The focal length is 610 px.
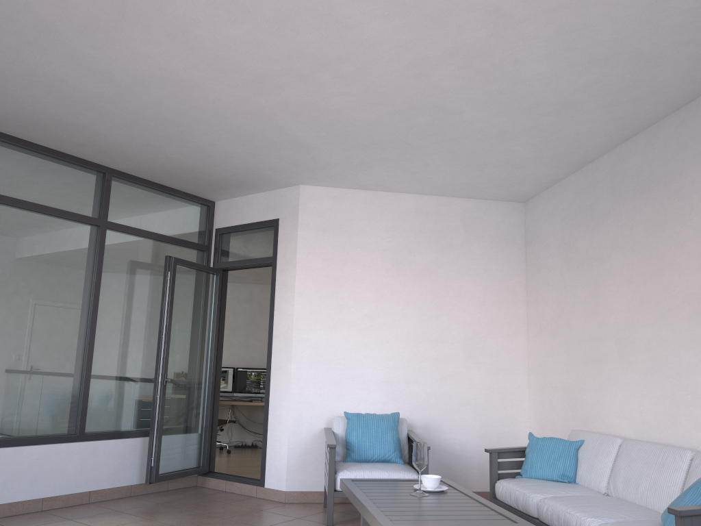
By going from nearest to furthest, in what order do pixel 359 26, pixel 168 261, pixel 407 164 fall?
pixel 359 26, pixel 407 164, pixel 168 261

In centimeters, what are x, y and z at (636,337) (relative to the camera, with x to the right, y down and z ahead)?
(201, 52, 427)

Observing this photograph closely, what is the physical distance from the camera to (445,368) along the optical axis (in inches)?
227

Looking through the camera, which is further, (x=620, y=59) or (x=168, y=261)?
(x=168, y=261)

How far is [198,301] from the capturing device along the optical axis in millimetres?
5981

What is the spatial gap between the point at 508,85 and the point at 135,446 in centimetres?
435

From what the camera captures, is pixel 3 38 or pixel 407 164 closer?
pixel 3 38

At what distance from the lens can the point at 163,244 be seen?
5953 millimetres

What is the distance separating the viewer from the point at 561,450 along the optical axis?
444 centimetres

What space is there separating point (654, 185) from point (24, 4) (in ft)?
13.0

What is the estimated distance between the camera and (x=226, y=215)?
20.9 feet

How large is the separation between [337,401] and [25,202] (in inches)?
122

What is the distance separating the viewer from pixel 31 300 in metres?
4.86

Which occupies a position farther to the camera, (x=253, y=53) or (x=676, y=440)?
(x=676, y=440)

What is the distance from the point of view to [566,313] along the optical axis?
524cm

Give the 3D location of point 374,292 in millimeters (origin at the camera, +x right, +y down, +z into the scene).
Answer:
(224, 283, 5770)

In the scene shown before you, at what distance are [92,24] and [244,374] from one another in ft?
24.6

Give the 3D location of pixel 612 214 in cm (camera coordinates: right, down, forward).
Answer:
(201, -38, 466)

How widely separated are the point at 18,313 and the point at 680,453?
4739 mm

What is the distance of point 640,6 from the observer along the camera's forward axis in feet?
9.55

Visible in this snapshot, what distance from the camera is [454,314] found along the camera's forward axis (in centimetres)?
586

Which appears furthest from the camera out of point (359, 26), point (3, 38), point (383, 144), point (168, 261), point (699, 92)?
point (168, 261)

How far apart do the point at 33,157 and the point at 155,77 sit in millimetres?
1851
